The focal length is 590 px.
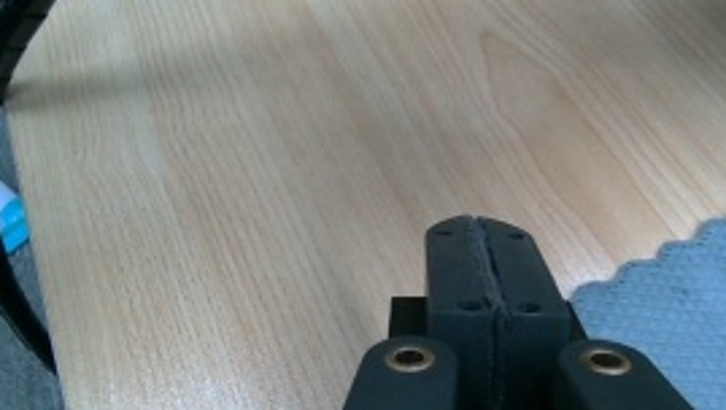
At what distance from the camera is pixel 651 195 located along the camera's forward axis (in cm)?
15.5

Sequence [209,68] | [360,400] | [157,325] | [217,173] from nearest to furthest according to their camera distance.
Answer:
[360,400] → [157,325] → [217,173] → [209,68]

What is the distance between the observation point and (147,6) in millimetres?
197

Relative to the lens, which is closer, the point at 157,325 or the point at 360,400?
the point at 360,400

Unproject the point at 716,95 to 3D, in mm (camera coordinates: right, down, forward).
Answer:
(111, -35, 175)

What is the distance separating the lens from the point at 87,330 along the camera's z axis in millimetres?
138

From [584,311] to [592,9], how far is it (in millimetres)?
112

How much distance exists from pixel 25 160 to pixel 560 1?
0.169m

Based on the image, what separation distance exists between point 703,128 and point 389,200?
0.322 feet

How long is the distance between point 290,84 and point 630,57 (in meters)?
0.108

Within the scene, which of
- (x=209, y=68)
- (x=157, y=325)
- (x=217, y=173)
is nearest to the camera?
(x=157, y=325)

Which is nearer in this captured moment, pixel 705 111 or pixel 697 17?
pixel 705 111

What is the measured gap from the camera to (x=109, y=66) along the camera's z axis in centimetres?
18.3

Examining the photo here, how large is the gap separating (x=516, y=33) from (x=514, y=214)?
0.069 metres

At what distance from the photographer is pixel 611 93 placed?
0.176 m

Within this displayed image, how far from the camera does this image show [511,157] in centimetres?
16.3

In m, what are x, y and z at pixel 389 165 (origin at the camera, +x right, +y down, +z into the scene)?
(0.008, -0.011, 0.162)

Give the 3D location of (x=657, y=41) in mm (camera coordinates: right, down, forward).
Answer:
(97, -54, 188)

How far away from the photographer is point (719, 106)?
0.173 meters

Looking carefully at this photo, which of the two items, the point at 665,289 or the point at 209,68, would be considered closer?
the point at 665,289

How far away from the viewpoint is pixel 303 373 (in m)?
0.131

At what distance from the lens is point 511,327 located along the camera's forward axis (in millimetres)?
74
